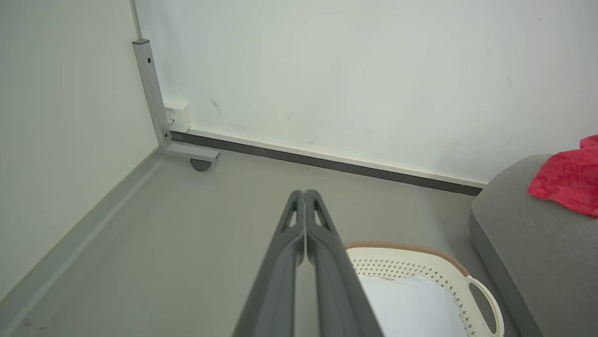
farther from camera: the point at 379,280 or the point at 268,179?

The point at 268,179.

Is it more than 2 m from the camera to the point at 268,39? (Y/N)

N.

In the actual world, the point at 64,254 is how far from the point at 268,179 in meters?

0.555 m.

Quick one: depth of the point at 110,194 in meters?

0.567 m.

Please tell me the depth of the point at 64,254 as seen from the camera. Give it in meters.

0.479 m.

Which is closer to the camera if you compare the point at 246,236 and the point at 372,205?

The point at 246,236.

Report the point-to-point distance between the point at 268,39 and the point at 110,194. Give it in meters.

0.602 m.

How far off is the point at 246,236 from the point at 372,205 in meters?

0.437 m.

